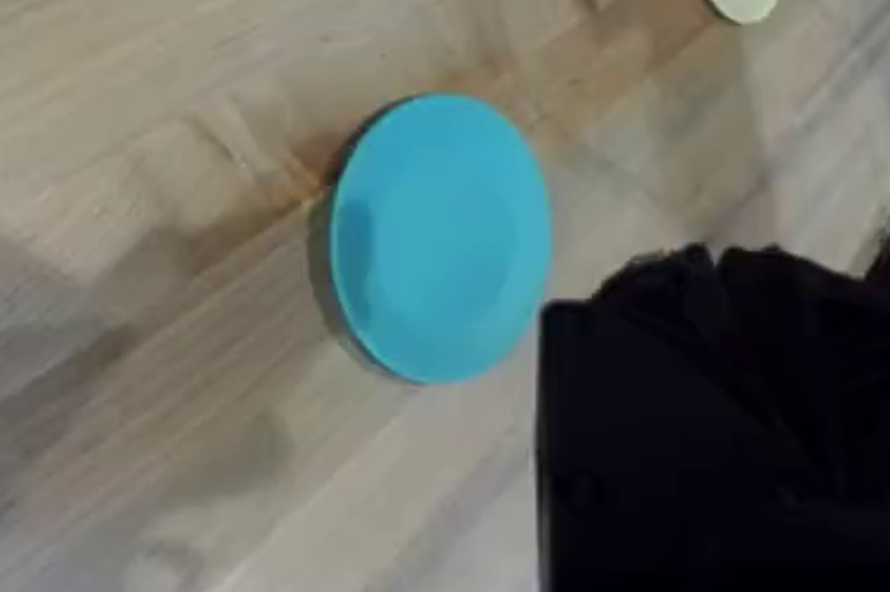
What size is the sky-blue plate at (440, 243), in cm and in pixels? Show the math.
Actual size ≈ 11.3 cm
Edge pixels: (440, 97), (440, 381)
Size in pixels = 381 − 97 = 284 px
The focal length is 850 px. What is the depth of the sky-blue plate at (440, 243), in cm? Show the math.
Depth = focal length × actual size ÷ size in pixels = 850 × 11.3 ÷ 284 = 33.8 cm
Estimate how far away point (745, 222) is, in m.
0.522
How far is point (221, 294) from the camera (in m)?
0.282
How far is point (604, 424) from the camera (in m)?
0.138
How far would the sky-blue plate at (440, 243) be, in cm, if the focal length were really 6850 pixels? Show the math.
Depth = focal length × actual size ÷ size in pixels = 6850 × 11.3 ÷ 284 = 272.6 cm
